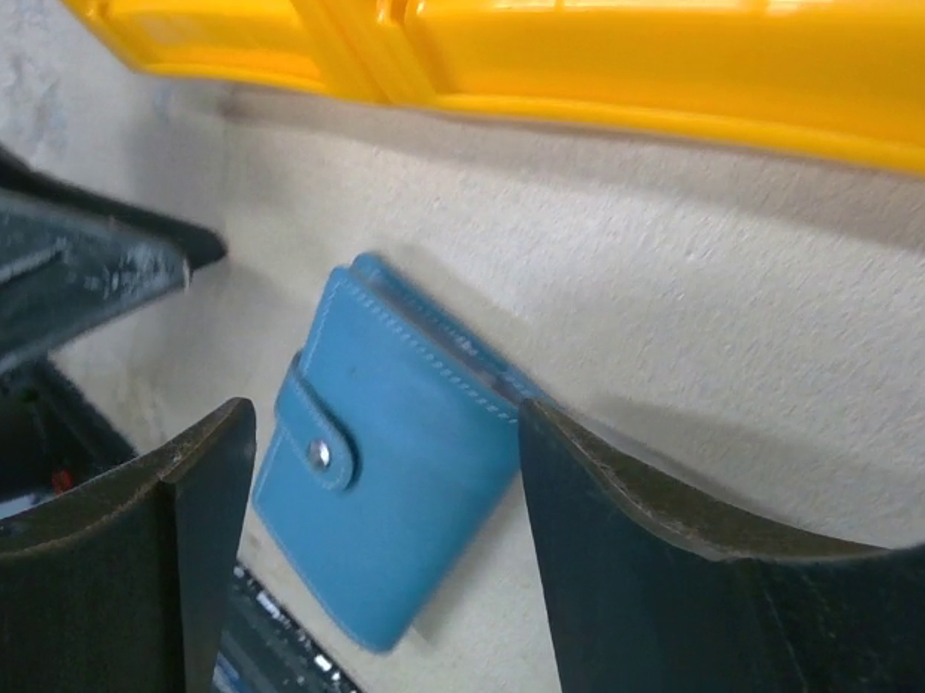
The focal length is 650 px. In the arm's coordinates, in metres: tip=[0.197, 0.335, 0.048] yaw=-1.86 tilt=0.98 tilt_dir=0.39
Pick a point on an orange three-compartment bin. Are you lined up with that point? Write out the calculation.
Orange three-compartment bin: at (851, 69)
Spot straight below the gripper: (439, 396)
Error right in the image ≈ 0.083 m
Error up in the image ≈ 0.062 m
Image right, in the arm's axes = (cos(yaw), sin(yaw)) = (cos(-1.86), sin(-1.86)) = (-0.285, -0.958)
Image up, in the arm's axes = (-sin(yaw), cos(yaw)) = (0.958, -0.285)
Move = error right * image right + error up * image up = 0.083 * (-0.285, -0.958) + 0.062 * (0.958, -0.285) = (0.036, -0.097) m
New position = tip + move = (0.197, 0.335) + (0.036, -0.097) = (0.233, 0.238) m
Length of the move = sqrt(0.036^2 + (-0.097)^2) = 0.103 m
Lined up (within 0.02 m)? 0.103 >= 0.02, so no
